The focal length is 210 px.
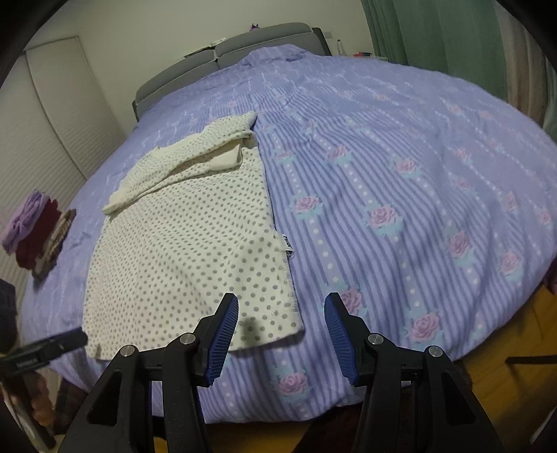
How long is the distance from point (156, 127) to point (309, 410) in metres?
0.858

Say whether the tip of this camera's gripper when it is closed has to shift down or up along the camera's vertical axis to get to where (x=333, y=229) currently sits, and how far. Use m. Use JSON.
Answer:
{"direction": "up", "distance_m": 0.044}

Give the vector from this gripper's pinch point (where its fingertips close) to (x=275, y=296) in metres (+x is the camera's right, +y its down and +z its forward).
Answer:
(-0.005, 0.000, 0.007)

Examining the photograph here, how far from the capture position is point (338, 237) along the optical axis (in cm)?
14.8

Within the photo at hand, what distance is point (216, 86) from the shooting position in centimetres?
100.3

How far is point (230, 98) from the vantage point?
485 millimetres

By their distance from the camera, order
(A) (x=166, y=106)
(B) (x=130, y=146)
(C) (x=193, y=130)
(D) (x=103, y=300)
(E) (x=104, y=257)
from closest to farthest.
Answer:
(D) (x=103, y=300)
(E) (x=104, y=257)
(C) (x=193, y=130)
(B) (x=130, y=146)
(A) (x=166, y=106)

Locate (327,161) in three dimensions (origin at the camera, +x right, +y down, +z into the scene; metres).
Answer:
(0.045, -0.076, 0.195)

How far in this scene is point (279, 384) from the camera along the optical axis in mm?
121

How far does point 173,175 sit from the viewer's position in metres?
0.255

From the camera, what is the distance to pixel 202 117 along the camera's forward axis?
0.412m

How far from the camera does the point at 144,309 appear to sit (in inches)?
6.25

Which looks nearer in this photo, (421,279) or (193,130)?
(421,279)

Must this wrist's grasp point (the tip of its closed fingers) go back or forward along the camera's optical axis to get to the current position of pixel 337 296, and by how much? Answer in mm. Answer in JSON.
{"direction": "back", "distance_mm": 22}

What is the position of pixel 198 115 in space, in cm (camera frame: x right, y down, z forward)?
(-19.7, -29.6, 42.6)

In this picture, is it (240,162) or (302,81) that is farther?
(302,81)

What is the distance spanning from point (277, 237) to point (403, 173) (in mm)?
124

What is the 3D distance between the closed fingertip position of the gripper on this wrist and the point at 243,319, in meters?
0.031

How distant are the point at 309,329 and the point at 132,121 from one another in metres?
2.741

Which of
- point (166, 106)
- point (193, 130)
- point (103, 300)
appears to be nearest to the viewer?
point (103, 300)

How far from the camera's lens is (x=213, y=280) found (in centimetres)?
15.1

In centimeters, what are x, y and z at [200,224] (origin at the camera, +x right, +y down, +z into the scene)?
(-7.7, -1.4, 19.4)

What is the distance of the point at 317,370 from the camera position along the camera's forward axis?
120mm

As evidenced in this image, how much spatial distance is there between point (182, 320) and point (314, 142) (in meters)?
0.220

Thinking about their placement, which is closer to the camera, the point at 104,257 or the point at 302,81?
the point at 104,257

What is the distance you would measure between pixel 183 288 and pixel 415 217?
0.187m

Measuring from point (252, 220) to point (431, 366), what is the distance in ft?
0.516
